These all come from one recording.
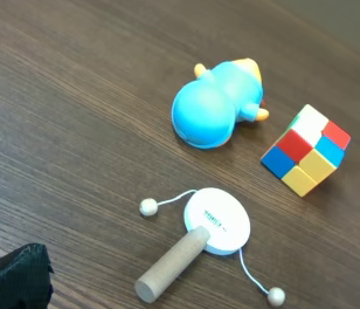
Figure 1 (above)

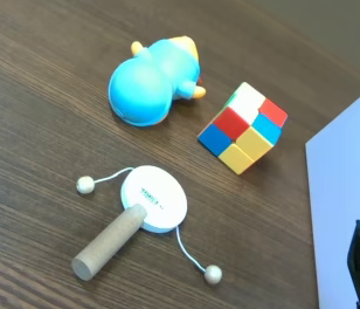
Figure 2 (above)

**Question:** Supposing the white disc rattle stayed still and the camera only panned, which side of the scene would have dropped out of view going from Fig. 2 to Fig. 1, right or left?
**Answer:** right

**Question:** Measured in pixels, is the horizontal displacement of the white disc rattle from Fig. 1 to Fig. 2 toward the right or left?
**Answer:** left

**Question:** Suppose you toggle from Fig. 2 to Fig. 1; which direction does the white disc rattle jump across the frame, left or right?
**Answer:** right

